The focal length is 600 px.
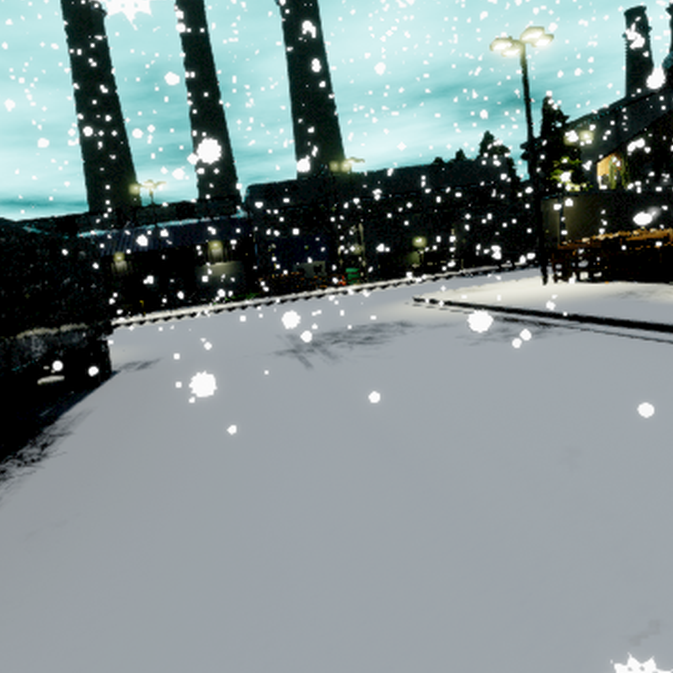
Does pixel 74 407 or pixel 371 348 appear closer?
pixel 74 407

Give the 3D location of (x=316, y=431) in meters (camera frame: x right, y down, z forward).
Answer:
(-0.29, 1.38, 8.73)

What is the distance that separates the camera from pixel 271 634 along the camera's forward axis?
13.2ft

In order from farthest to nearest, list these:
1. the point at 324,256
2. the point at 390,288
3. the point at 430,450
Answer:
1. the point at 324,256
2. the point at 390,288
3. the point at 430,450

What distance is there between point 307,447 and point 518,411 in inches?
116

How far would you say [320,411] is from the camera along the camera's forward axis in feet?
32.6

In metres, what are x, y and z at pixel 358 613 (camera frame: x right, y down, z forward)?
(0.15, 1.88, 4.13)

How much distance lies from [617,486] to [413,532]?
1956 millimetres

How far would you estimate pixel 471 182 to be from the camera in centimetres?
5810

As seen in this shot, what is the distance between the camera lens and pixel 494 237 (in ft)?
140

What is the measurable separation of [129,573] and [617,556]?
12.7ft

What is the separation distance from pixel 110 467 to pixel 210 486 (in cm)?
213

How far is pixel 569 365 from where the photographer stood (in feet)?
35.2

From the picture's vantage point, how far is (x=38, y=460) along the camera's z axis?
9277 millimetres

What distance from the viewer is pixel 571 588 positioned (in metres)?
4.07

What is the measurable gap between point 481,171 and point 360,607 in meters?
58.5

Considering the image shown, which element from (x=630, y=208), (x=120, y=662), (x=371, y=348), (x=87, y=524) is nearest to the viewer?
(x=120, y=662)

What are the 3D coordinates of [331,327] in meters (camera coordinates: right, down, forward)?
(-0.19, -0.32, 22.39)

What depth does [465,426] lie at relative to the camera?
26.3 ft

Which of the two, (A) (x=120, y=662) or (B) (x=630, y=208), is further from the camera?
(B) (x=630, y=208)

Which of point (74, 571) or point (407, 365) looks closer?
point (74, 571)

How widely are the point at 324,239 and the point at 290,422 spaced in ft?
157

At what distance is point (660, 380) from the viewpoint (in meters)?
8.93
